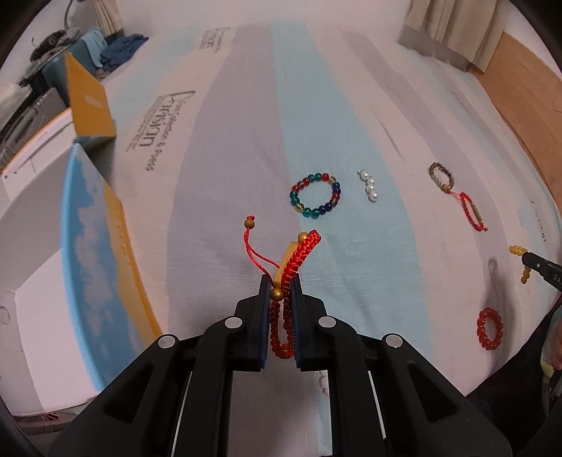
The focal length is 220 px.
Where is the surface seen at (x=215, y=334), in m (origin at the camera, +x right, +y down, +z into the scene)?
(-0.023, 0.037, 0.068)

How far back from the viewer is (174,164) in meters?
0.27

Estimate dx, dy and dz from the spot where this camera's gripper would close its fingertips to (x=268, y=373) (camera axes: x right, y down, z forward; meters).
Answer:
(-0.009, 0.096, 0.039)

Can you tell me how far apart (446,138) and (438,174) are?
18.3 cm

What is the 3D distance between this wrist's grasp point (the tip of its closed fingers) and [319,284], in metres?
0.09

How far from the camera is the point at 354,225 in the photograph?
0.24 meters

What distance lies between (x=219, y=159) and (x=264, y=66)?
0.37 meters

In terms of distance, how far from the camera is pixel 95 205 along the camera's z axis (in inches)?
5.92

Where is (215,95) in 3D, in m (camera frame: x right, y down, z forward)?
(-0.129, -0.274, 0.363)

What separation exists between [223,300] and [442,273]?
266mm

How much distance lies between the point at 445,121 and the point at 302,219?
1.795 feet

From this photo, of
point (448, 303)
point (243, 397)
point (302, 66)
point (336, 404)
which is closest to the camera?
point (336, 404)

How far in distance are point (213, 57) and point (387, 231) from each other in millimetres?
676

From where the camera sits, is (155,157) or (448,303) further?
(155,157)

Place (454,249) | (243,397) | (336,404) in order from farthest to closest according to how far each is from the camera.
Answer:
(454,249) → (243,397) → (336,404)

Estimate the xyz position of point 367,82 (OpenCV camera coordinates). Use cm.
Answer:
(23.8, -40.2, 44.7)

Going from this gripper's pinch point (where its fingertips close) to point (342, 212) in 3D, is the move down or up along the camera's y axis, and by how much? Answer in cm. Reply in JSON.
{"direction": "up", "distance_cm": 5.7}

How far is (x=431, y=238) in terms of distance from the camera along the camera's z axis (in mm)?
238

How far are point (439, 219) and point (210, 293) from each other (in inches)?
12.43

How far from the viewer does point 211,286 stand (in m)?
0.20

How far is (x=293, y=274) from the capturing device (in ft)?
0.39

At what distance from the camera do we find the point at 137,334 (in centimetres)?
12.8

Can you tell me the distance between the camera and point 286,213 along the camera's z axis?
0.24 m

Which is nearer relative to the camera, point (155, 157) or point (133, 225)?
point (133, 225)

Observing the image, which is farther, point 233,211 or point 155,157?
point 155,157

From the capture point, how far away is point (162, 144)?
0.29 meters

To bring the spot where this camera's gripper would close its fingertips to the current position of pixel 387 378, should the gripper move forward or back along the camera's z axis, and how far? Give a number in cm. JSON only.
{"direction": "back", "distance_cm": 7.9}
